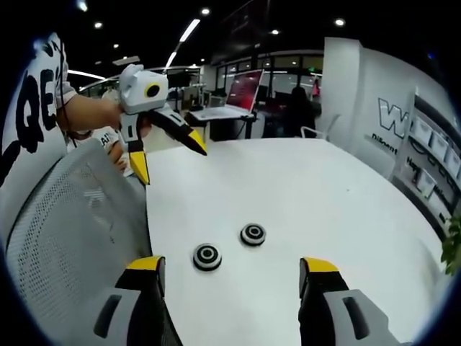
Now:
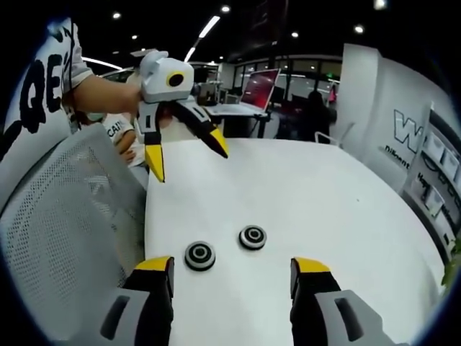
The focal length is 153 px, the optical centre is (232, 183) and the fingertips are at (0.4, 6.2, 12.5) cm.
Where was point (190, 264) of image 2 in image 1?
[198, 264]
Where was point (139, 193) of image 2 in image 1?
[139, 203]
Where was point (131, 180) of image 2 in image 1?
[129, 190]
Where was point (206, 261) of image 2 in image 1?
[213, 262]
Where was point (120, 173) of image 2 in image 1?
[118, 185]
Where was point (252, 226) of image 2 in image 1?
[252, 224]
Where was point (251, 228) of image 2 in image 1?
[251, 226]
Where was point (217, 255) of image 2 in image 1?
[223, 254]
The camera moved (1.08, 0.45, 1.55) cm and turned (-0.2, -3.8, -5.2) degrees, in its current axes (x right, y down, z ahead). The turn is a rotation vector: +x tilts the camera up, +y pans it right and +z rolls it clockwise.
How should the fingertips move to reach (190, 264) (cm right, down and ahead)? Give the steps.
Same point in image 1: (198, 264)
Lens distortion: noticeable, but triangulation still works here
Without the rotation = (198, 264) rotated by (0.2, 3.8, 5.2) degrees = (202, 259)
Shift in x = 202 − 190 = 12 px
Pixels from centre = 202 − 232 = -30 px
Depth = (focal length × move right − pixels from centre × move ahead) / shift = (153 × 1.08 − (-30) × 1.55) / 12 = (165.24 − (-46.5)) / 12 = 211.74 / 12 = 17.6 cm
Right of the camera ≈ -5.5 cm
Down from the camera ≈ 10.6 cm
Offset = (right, down, depth) − fingertips = (-5.5, 10.6, 17.6) − (0.4, 6.2, 12.5) = (-5.9, 4.4, 5.1) cm
Would closing now pinch that exact spot? no
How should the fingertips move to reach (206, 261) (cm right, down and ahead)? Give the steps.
Same point in image 1: (213, 262)
Lens distortion: small
Without the rotation = (213, 262) rotated by (0.2, 3.8, 5.2) degrees = (216, 259)
Shift in x = 216 − 206 = 10 px
Pixels from centre = 216 − 232 = -16 px
Depth = (focal length × move right − pixels from centre × move ahead) / shift = (153 × 1.08 − (-16) × 1.55) / 10 = (165.24 − (-24.8)) / 10 = 190.04 / 10 = 19.0 cm
Right of the camera ≈ -3.6 cm
Down from the camera ≈ 10.9 cm
Offset = (right, down, depth) − fingertips = (-3.6, 10.9, 19.0) − (0.4, 6.2, 12.5) = (-4.0, 4.7, 6.5) cm
Would closing now pinch that exact spot? no
